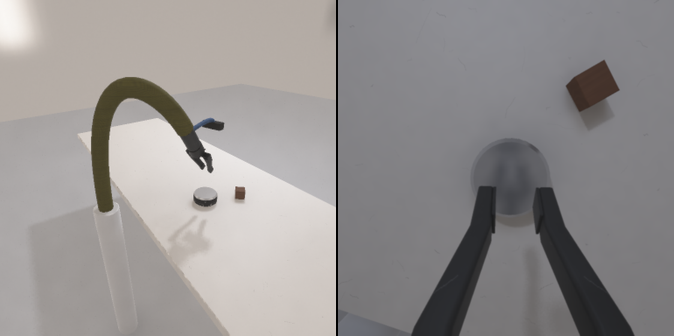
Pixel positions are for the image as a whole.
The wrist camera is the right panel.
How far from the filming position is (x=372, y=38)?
251mm

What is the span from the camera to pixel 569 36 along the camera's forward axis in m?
0.25

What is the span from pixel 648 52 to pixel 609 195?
0.17m

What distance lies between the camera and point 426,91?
256mm

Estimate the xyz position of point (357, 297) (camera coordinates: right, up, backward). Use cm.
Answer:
(-19.0, -16.6, -28.2)

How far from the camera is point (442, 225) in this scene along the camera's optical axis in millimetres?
272

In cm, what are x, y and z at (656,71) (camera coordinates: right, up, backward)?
(17.1, 11.0, -25.1)

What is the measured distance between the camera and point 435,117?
0.26 meters

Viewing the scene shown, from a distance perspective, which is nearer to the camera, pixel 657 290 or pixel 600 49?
pixel 600 49

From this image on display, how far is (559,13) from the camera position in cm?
24.6

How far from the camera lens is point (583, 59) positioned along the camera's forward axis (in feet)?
0.82

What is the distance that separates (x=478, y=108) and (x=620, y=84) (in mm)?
166

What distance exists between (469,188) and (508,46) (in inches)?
6.71

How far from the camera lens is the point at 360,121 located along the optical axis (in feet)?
0.85

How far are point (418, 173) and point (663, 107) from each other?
29.8cm

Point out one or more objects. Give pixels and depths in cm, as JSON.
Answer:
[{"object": "can", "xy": [511, 175], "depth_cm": 22.9}, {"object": "block", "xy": [592, 85], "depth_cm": 22.1}]

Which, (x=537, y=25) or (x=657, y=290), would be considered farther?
(x=657, y=290)
